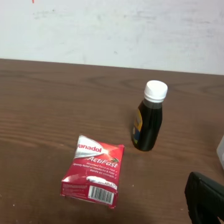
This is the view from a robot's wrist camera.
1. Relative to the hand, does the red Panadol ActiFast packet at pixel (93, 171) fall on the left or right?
From what I can see, right.
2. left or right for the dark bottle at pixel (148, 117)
Right, no doubt.
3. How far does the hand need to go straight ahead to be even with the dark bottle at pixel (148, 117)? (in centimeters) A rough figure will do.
Roughly 19 cm.
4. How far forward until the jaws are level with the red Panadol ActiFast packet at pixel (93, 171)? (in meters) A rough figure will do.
0.12 m from the fingertips.
